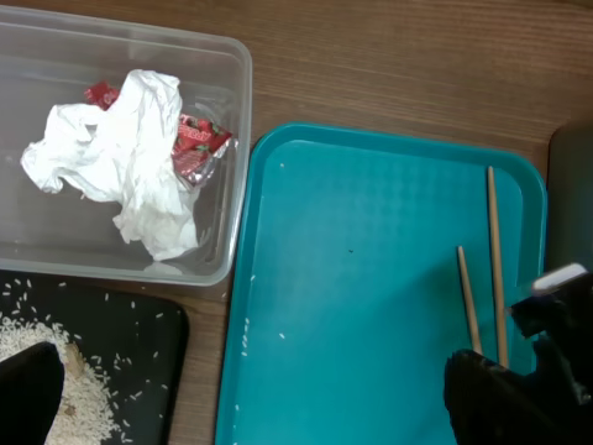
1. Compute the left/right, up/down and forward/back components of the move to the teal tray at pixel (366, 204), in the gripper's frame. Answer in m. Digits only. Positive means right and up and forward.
[0.111, -0.088, 0.300]
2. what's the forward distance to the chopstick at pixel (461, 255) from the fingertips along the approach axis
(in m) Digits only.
0.278
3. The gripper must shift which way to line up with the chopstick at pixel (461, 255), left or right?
right
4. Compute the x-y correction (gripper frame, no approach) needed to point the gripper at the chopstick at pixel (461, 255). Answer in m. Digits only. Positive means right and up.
[0.208, -0.134]
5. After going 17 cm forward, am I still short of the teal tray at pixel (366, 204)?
yes
